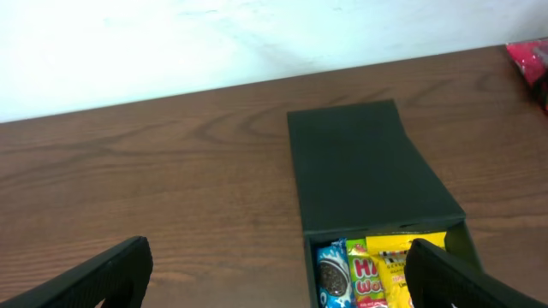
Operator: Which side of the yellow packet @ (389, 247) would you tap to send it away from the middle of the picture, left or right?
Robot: Left.
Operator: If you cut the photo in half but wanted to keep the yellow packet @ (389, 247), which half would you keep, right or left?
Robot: Right.
